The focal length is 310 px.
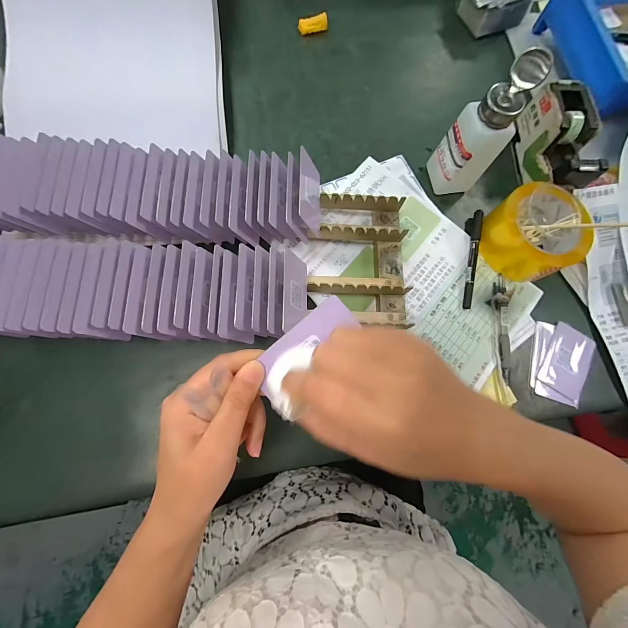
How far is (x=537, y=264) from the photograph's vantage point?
1.212 ft

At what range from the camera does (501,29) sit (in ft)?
1.615

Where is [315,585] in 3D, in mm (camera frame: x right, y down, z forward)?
(1, 193, 218)

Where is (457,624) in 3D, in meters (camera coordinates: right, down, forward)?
(0.085, 0.184, 0.182)

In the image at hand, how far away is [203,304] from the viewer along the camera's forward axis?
0.289 meters

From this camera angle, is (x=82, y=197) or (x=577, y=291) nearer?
(x=82, y=197)

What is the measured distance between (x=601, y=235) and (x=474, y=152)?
8.10 inches

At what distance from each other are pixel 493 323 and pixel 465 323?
0.114 ft

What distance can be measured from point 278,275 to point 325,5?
496mm

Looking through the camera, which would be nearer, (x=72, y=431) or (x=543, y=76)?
(x=543, y=76)

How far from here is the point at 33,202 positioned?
0.290 metres

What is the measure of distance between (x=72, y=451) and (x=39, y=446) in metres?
0.031

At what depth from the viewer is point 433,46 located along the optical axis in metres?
0.490

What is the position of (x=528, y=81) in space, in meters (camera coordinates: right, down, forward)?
(0.213, -0.231, 0.304)

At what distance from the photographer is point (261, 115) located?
16.78 inches

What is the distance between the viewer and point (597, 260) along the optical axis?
396 mm

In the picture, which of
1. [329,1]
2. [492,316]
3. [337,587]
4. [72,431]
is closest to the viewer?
[337,587]

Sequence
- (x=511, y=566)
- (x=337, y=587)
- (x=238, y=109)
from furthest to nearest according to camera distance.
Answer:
(x=511, y=566)
(x=238, y=109)
(x=337, y=587)

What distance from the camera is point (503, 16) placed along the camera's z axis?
0.476 meters

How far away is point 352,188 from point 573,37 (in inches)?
15.39

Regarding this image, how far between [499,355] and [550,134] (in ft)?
0.933

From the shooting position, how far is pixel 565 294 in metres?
0.403

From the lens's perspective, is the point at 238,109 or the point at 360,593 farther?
the point at 238,109
